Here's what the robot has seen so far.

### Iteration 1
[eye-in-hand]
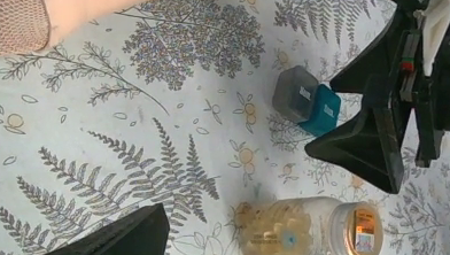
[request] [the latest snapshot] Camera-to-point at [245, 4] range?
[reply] 397 mm

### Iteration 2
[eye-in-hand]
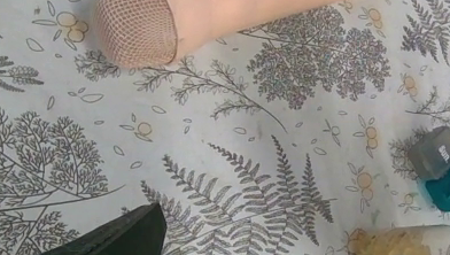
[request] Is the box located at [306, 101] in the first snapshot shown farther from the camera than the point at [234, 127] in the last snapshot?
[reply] yes
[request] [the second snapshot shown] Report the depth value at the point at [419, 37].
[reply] 392 mm

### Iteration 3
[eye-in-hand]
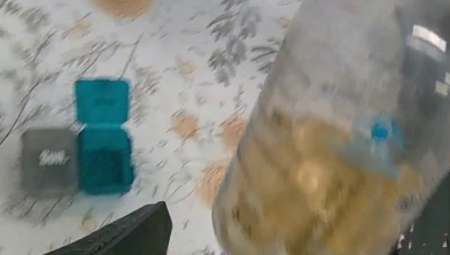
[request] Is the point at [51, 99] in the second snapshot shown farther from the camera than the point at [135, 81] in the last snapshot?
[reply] no

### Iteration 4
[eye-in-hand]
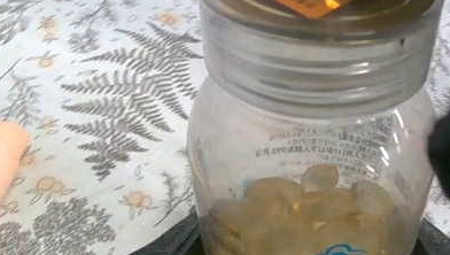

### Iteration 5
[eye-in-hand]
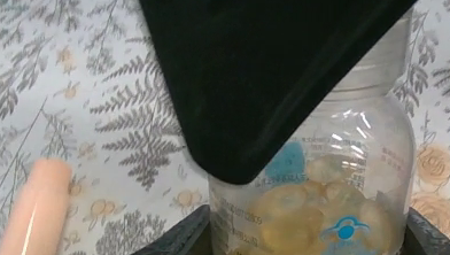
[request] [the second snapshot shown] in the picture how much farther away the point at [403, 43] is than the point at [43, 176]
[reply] 113 mm
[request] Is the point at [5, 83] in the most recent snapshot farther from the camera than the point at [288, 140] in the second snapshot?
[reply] yes
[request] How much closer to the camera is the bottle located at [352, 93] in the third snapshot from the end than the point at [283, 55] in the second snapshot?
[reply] 243 mm
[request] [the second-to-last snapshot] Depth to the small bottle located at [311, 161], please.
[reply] 77 mm
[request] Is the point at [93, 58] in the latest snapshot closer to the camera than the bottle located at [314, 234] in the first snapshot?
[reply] no
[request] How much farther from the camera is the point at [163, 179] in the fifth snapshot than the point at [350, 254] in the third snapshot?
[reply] 242 mm
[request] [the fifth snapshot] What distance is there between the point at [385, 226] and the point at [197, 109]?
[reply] 52 mm
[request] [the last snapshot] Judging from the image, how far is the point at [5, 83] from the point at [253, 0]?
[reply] 404 mm
